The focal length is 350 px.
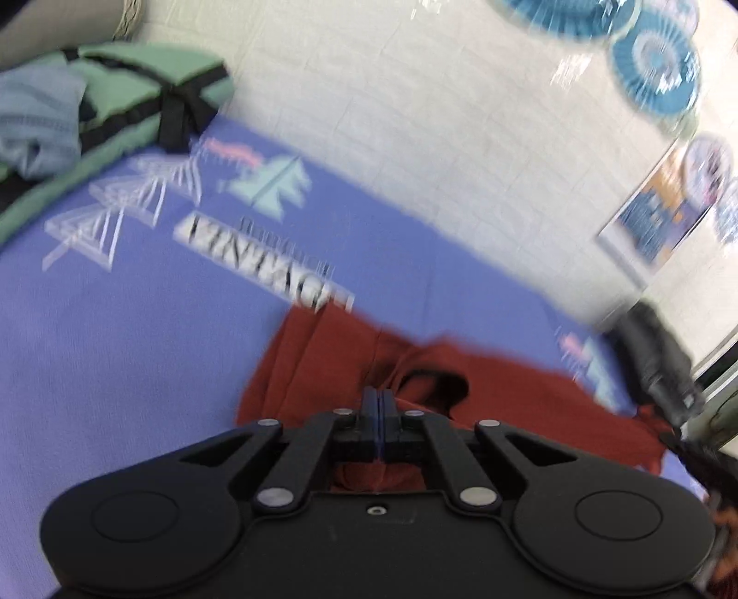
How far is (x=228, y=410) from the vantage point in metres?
0.188

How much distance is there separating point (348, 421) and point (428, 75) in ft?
1.704

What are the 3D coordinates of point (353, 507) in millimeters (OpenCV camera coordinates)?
(-5, 36, 58)

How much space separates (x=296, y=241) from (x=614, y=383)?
61.0cm

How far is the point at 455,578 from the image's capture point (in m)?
0.040

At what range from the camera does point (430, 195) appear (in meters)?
0.556

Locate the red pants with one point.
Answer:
[313, 368]

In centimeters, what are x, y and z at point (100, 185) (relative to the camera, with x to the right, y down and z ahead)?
(-26.2, -12.4, 23.0)

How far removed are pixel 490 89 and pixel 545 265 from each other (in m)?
0.349

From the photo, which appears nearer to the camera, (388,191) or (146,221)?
(146,221)

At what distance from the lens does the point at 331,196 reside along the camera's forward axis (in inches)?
16.80

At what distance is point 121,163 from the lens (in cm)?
26.0

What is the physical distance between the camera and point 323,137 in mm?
508

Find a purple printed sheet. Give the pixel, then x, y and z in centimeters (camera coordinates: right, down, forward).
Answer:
(115, 368), at (-15.6, 3.1, 16.1)

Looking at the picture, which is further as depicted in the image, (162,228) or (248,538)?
(162,228)

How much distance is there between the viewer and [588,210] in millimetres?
526

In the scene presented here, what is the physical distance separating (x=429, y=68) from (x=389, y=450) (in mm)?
531

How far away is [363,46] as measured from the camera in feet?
1.325

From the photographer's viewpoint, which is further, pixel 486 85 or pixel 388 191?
pixel 388 191
